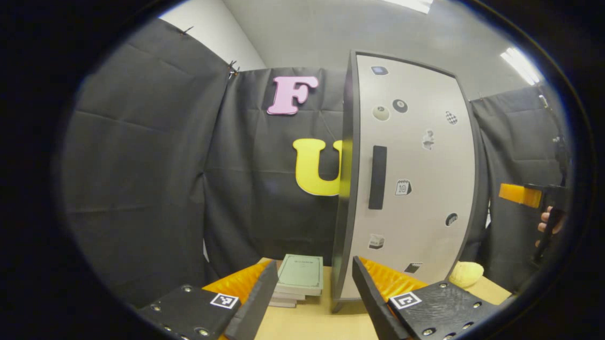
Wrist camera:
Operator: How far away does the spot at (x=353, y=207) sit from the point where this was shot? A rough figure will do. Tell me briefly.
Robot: It's roughly 36cm from the lens.
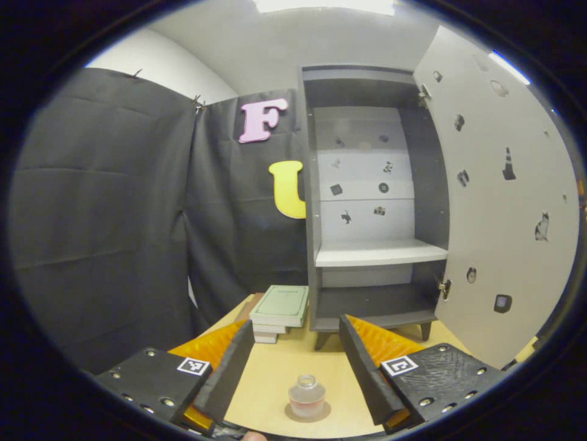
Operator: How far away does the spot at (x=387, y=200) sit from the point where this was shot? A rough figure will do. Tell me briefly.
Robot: It's roughly 69cm from the lens.
